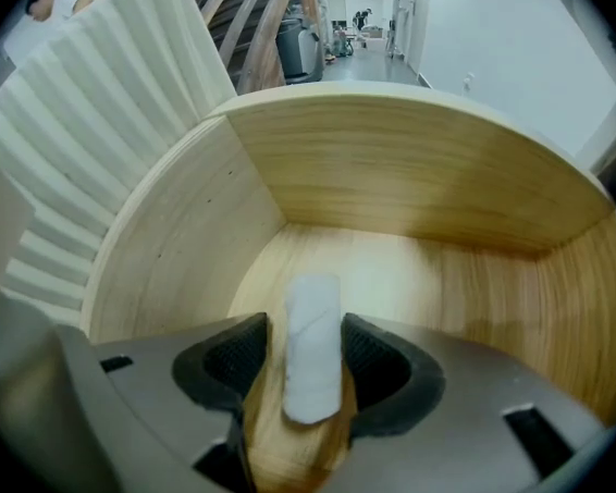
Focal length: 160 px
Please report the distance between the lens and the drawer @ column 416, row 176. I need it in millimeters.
67 millimeters or so.
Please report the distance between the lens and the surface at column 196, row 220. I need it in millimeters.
77 millimeters or so.
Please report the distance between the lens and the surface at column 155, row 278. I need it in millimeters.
65 millimeters or so.
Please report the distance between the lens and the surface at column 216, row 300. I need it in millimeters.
115 millimeters or so.
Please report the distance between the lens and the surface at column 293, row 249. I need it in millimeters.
137 millimeters or so.
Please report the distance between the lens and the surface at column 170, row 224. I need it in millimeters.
65 millimeters or so.
